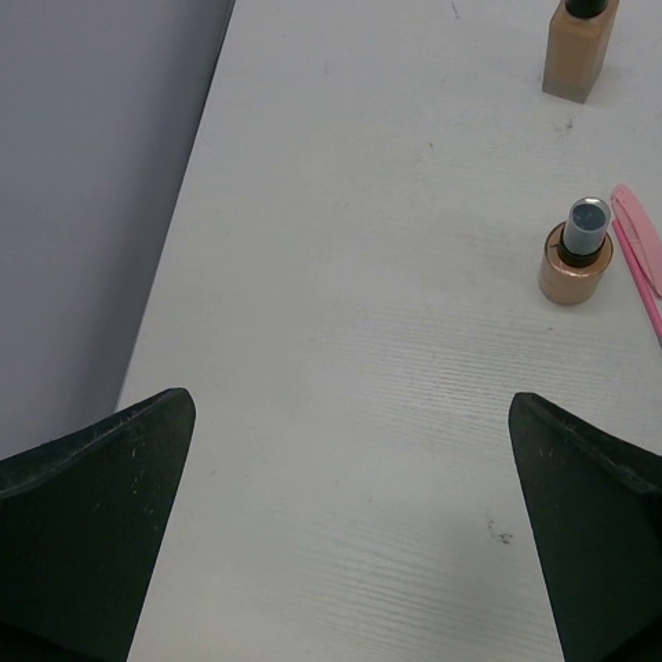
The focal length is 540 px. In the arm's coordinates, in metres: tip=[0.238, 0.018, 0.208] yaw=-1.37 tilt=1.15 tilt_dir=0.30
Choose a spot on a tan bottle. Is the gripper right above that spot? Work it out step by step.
Tan bottle: pixel (579, 31)
Where the gripper would land: (429, 446)
Gap right in the picture ≈ 0.100 m
Gap up in the picture ≈ 0.233 m
Picture right, in the arm's axes = (cos(yaw), sin(yaw)) = (cos(-1.37), sin(-1.37)) = (0.199, -0.980)
Picture up, in the arm's axes = (-sin(yaw), cos(yaw)) = (0.980, 0.199)
Move = gap right × picture right + gap up × picture up = 0.100 × (0.199, -0.980) + 0.233 × (0.980, 0.199) = (0.248, -0.052) m
Goal = tip + move = (0.238, 0.018) + (0.248, -0.052) = (0.486, -0.034) m
Length of the move = √(0.248² + (-0.052)²) = 0.253 m
Lined up (within 0.02 m)? 0.253 ≥ 0.02, so no
